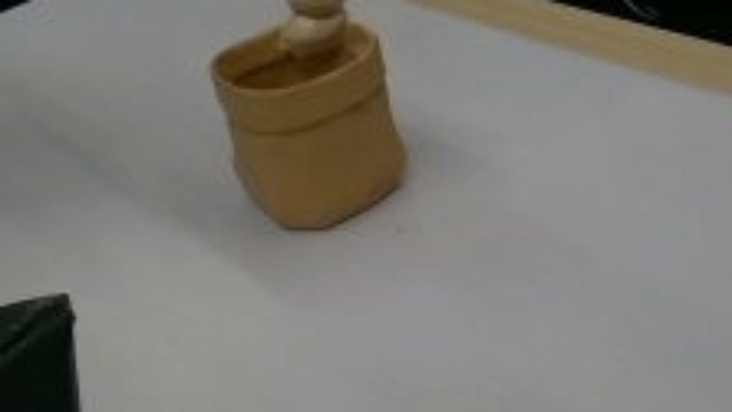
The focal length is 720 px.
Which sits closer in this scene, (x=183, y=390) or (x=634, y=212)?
(x=183, y=390)

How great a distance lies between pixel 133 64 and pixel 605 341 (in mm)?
380

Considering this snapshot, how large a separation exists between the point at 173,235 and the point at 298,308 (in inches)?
3.46

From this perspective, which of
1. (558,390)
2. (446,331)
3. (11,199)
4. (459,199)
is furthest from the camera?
(11,199)

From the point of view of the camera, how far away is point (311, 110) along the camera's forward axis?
0.306 meters

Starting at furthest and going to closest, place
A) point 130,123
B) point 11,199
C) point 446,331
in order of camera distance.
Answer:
point 130,123, point 11,199, point 446,331

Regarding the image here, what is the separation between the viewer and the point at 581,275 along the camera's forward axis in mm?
305

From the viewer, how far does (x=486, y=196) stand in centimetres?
35.5

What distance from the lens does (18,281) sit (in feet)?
1.111

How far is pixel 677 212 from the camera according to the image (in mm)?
330

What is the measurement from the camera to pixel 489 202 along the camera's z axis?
1.148 feet

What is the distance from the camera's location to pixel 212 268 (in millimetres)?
333

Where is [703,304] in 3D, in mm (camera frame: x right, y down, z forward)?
(135, 40, 285)

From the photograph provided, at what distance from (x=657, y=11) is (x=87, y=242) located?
1592 mm

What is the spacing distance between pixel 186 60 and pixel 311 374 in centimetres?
30.0

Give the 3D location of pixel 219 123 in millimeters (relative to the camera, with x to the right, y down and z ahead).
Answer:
(-88, -49, 435)

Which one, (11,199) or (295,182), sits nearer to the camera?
(295,182)

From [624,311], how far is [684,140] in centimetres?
13.1

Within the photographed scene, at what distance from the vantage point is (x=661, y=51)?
0.495 metres

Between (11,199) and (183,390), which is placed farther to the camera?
(11,199)

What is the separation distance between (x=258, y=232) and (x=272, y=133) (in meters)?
0.060

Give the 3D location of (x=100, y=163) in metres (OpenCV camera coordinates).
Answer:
(-0.154, -0.024, 0.415)

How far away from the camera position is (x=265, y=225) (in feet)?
1.160
